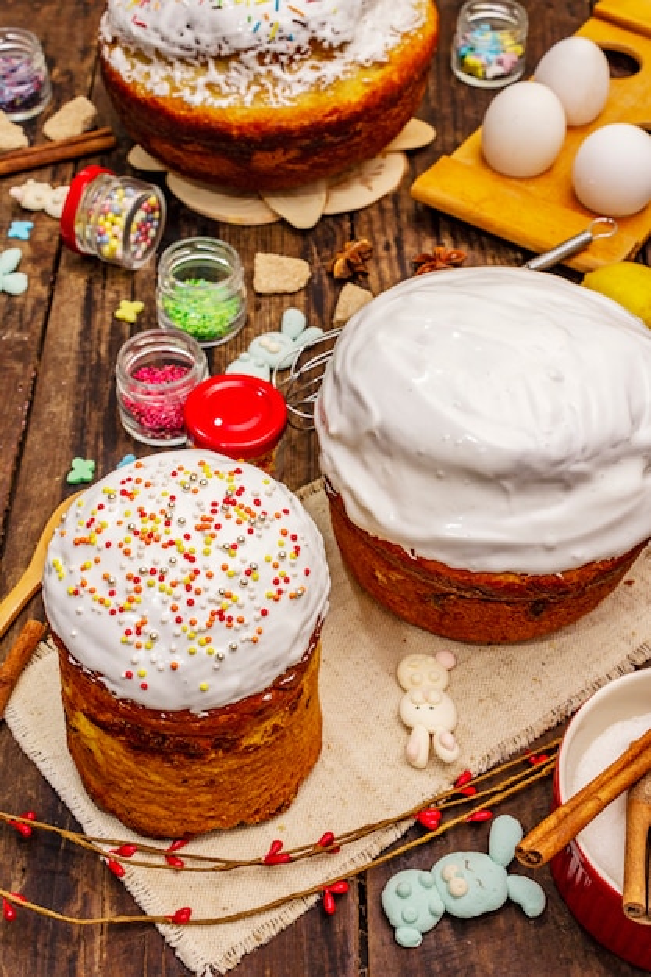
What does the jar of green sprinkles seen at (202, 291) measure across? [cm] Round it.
Close to 4 cm.
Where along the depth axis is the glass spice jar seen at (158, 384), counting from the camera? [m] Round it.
Approximately 0.82 m.
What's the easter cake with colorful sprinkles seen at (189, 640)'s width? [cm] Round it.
I'd put it at 10 cm.
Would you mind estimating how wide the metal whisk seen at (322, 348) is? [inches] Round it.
My estimate is 2 in.
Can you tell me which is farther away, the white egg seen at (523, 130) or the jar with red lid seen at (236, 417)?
Looks like the white egg.
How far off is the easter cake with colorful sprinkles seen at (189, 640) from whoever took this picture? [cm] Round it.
Estimated at 65 cm.
